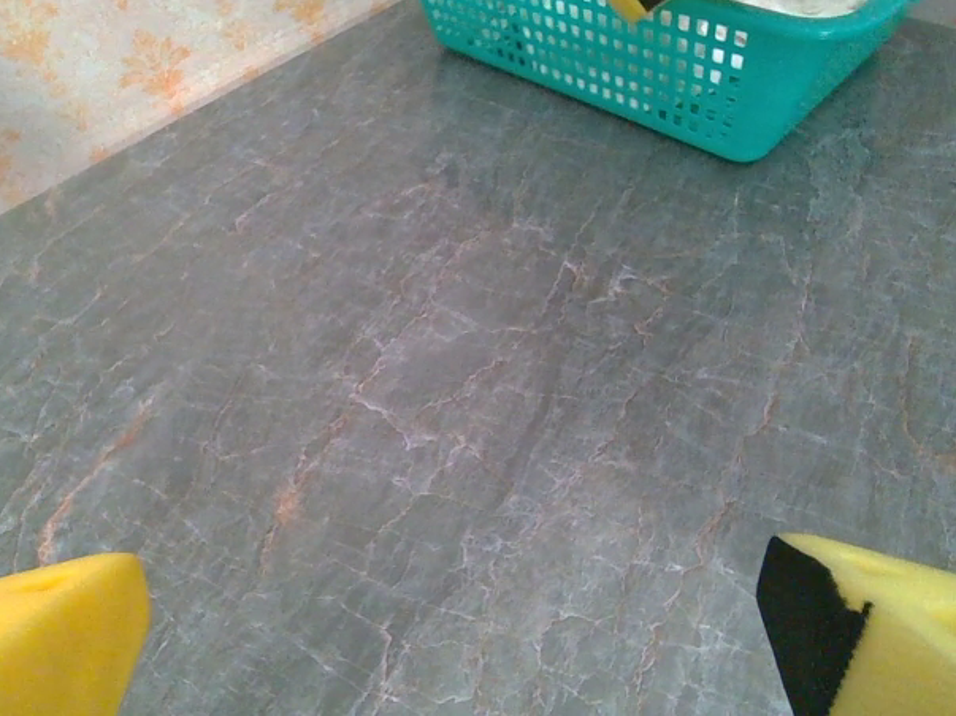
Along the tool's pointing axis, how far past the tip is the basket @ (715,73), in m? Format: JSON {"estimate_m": 0.307}
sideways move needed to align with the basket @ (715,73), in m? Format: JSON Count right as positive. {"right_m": 0.146}
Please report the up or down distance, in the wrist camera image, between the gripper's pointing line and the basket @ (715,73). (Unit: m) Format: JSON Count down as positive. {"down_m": -0.054}
